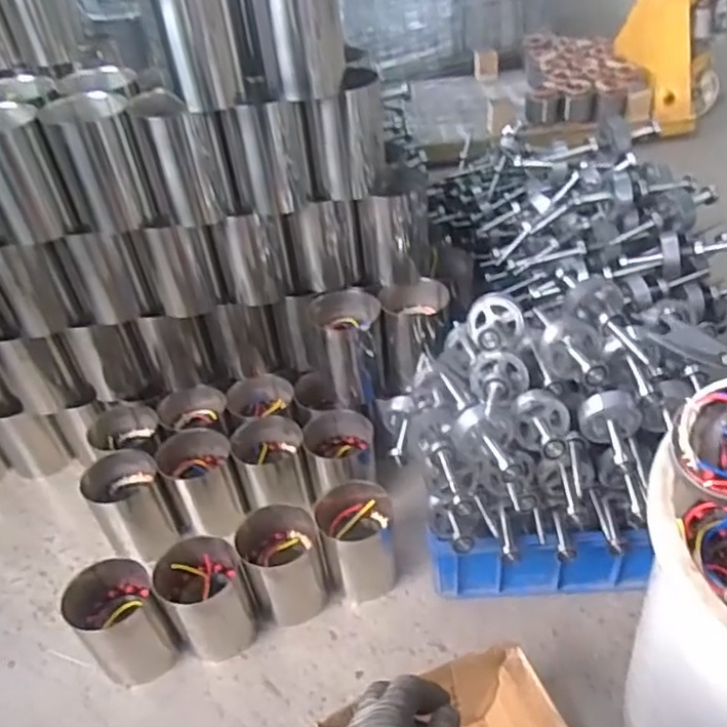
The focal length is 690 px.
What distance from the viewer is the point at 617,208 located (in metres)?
1.170

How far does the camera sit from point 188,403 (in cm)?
130.2

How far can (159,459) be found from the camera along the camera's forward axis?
117.9 centimetres

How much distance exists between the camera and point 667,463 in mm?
627

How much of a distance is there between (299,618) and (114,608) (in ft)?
0.892

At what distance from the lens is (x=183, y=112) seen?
1.036 meters

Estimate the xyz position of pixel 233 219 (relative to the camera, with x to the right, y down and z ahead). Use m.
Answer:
(-0.199, -0.216, 1.143)

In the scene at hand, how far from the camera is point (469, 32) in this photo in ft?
8.877

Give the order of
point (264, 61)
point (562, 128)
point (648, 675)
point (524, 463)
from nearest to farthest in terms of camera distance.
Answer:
1. point (648, 675)
2. point (524, 463)
3. point (264, 61)
4. point (562, 128)

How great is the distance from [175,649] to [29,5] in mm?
997

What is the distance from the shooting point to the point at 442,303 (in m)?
1.216

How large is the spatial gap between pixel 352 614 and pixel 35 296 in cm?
71.4

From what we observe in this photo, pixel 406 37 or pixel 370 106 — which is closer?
pixel 370 106

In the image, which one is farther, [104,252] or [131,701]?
[104,252]

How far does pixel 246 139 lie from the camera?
42.27 inches

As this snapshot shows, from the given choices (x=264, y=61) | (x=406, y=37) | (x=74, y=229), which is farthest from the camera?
(x=406, y=37)

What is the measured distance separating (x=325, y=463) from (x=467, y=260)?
1.496ft

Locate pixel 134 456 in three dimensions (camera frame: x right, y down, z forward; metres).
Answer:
(-0.381, 0.163, 1.192)

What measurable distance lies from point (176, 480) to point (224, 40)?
642 mm

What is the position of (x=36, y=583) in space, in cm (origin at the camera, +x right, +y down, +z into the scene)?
(-54.3, 37.2, 116.6)

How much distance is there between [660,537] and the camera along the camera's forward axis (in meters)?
0.583

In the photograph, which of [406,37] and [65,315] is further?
[406,37]

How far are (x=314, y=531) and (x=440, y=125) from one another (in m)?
1.650
